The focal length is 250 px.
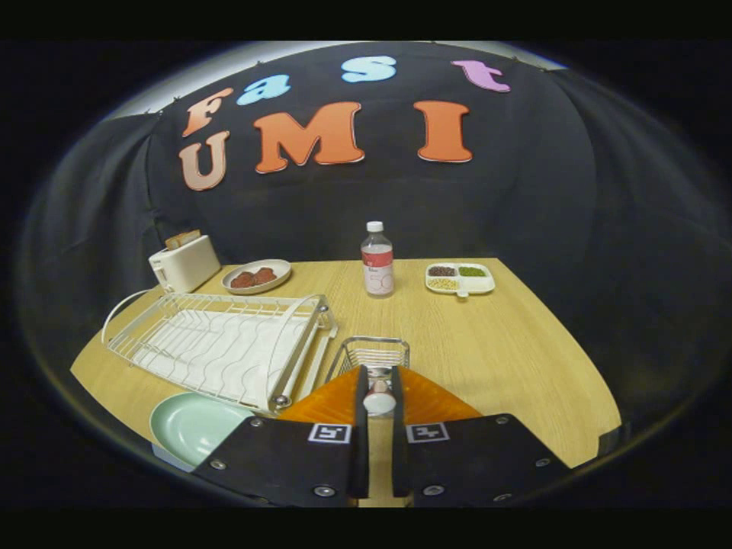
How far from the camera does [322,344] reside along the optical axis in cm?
38.6

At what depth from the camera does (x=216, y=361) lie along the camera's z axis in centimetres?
35.2

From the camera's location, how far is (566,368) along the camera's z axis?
0.27 metres

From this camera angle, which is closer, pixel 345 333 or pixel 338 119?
pixel 345 333

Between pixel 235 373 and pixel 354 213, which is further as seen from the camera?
pixel 354 213

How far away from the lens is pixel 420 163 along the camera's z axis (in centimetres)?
58.3

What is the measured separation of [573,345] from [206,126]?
1.20m

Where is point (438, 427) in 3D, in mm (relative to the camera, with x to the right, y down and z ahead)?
(25, 60, 68)

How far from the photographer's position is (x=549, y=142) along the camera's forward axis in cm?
45.7

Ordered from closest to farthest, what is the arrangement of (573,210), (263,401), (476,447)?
(476,447) < (263,401) < (573,210)

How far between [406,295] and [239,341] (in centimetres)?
35.4

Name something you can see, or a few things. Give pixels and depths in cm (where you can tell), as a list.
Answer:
- water bottle (377,261)
- dish rack (221,343): 39.6 cm
- small white spoon (379,401): 9.5 cm
- white toaster (184,262): 56.3 cm
- small wire basket (370,354)
- pale green plate (191,426): 20.6 cm

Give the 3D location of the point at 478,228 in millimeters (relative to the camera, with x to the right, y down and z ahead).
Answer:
(316, -153, 647)

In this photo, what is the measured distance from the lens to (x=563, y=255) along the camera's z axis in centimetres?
61.4

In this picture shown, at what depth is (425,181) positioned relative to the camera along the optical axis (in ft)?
2.00

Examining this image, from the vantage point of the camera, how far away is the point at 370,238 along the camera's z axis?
46.5 centimetres

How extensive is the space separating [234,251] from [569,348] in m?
1.00

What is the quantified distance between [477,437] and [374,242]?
424mm
